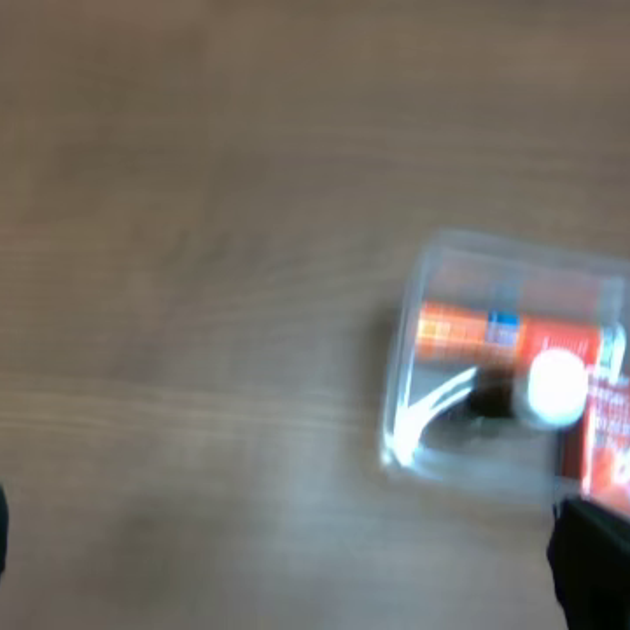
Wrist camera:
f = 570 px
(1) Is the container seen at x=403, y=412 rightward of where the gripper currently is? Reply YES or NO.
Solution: YES
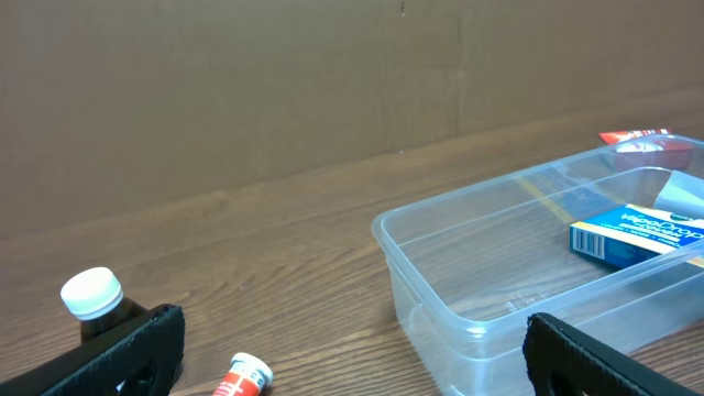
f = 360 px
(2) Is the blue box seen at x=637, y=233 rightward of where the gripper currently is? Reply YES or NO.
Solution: YES
